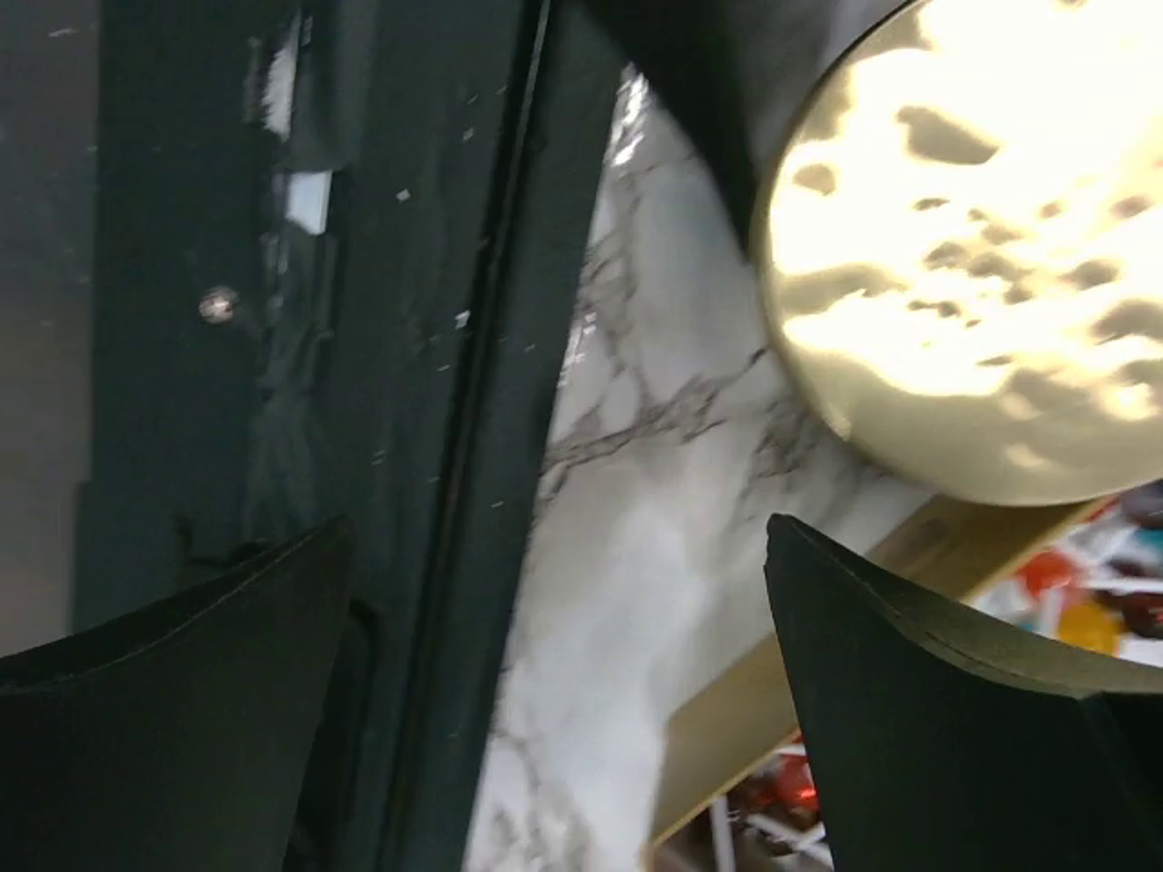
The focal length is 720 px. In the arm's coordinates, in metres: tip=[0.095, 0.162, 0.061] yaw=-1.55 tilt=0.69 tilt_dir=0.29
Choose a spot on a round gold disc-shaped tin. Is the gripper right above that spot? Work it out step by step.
Round gold disc-shaped tin: at (958, 222)
Going straight down, the gripper lands at: (604, 472)
Error right in the picture ≈ 0.068 m
Error up in the picture ≈ 0.060 m
Picture right, in the arm's axes = (cos(yaw), sin(yaw)) = (cos(-1.55), sin(-1.55)) = (0.021, -1.000)
Picture up, in the arm's axes = (-sin(yaw), cos(yaw)) = (1.000, 0.021)
Move = error right × picture right + error up × picture up = 0.068 × (0.021, -1.000) + 0.060 × (1.000, 0.021) = (0.061, -0.067) m
Target = tip + move = (0.095, 0.162) + (0.061, -0.067) = (0.156, 0.095) m
Distance to move = √(0.061² + (-0.067)²) = 0.091 m
Lined up (within 0.02 m)? 0.091 ≥ 0.02, so no
